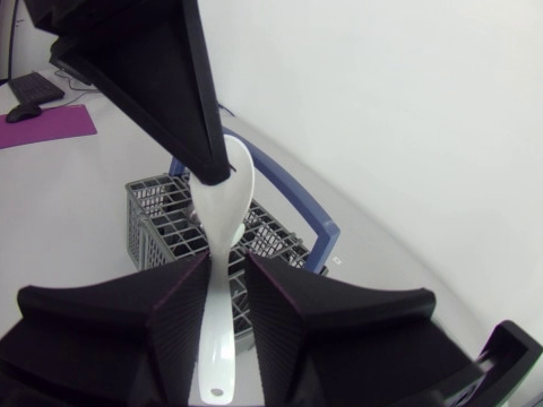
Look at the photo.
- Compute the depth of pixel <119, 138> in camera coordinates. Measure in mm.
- 560 millimetres
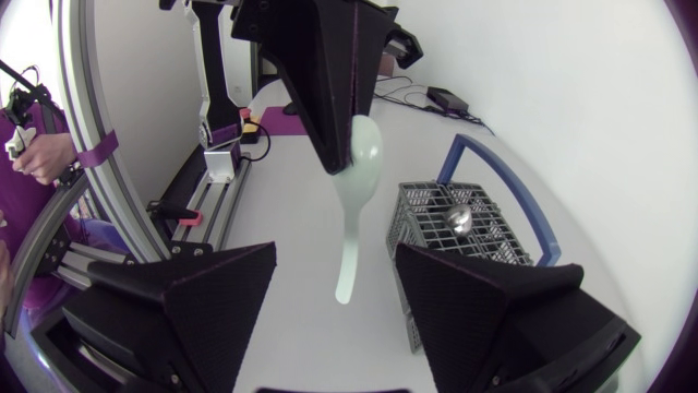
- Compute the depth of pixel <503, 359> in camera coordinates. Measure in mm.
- 34 millimetres
